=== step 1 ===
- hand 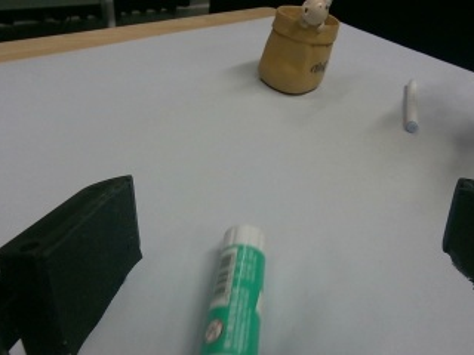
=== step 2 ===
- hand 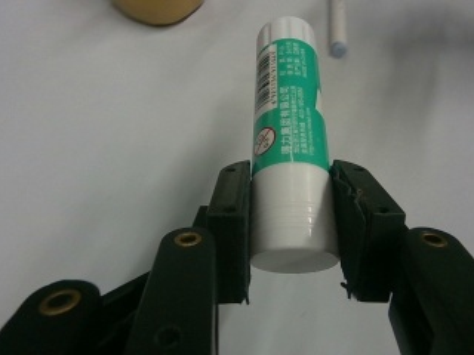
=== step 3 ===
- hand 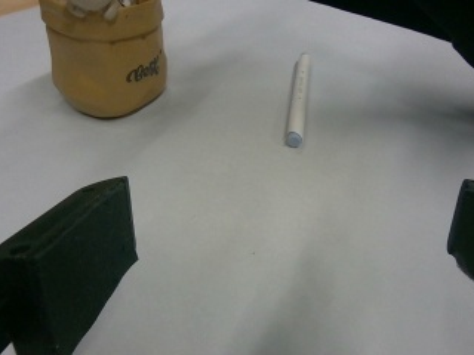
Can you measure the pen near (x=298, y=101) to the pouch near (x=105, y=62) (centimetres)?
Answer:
15.0 cm or so.
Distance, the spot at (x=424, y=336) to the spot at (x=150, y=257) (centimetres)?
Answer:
14.7 cm
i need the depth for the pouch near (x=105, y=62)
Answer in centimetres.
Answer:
Approximately 21.9 cm.
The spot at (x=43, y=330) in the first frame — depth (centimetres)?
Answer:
Roughly 6.4 cm from the viewpoint.
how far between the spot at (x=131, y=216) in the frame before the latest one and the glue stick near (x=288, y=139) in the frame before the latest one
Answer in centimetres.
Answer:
About 11.5 cm.
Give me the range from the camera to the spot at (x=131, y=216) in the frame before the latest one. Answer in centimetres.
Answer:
Roughly 17.3 cm.
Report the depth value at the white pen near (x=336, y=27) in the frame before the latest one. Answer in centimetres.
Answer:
It's 26.1 cm away.
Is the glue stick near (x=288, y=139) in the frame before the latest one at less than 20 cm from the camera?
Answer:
Yep
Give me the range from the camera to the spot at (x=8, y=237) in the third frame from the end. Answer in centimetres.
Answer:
About 18.4 cm.
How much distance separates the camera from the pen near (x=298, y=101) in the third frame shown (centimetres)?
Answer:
27.3 cm from the camera.
